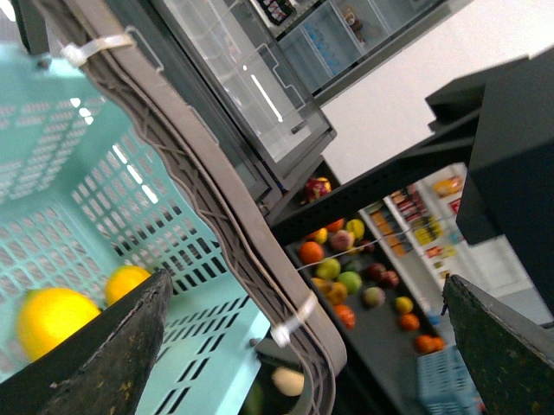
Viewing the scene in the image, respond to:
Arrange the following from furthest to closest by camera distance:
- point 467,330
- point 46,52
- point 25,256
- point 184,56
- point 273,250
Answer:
point 184,56 > point 25,256 > point 46,52 > point 273,250 > point 467,330

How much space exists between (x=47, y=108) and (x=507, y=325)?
33.3 cm

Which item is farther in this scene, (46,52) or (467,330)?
(46,52)

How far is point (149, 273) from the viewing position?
1.386 feet

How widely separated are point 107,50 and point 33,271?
11.96 inches

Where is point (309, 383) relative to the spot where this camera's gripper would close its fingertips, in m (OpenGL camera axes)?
(0.007, -0.061, -0.063)

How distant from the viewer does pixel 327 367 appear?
0.167m

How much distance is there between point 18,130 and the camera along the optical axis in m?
0.277

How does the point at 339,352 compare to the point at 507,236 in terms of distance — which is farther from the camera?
the point at 507,236

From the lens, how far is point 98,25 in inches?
5.73

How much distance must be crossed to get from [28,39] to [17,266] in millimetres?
229

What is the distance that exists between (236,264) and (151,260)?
0.305 m

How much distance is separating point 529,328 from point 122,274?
0.388 m

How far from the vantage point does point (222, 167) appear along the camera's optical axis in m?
0.157

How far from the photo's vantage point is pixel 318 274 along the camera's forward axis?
1.148 m

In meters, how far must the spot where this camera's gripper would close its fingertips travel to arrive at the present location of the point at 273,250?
0.062

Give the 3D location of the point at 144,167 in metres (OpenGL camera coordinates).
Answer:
(-0.145, 0.048, -0.379)

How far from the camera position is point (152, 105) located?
0.474 feet

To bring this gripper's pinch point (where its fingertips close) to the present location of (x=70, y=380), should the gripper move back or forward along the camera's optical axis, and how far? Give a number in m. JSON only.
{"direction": "back", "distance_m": 0.043}

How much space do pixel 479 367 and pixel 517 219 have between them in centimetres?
25.1

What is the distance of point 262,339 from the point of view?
275 mm

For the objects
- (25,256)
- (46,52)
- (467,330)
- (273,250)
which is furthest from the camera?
(25,256)

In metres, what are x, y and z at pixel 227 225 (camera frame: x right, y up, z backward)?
(-0.022, -0.006, -0.155)

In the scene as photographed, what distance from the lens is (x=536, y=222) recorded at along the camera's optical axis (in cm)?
27.9

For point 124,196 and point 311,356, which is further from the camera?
point 124,196

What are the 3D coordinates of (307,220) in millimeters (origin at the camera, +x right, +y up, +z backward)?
(73, -21, -811)

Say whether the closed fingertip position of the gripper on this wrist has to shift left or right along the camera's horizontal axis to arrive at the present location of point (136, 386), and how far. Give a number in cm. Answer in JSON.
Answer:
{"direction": "left", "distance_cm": 4.2}
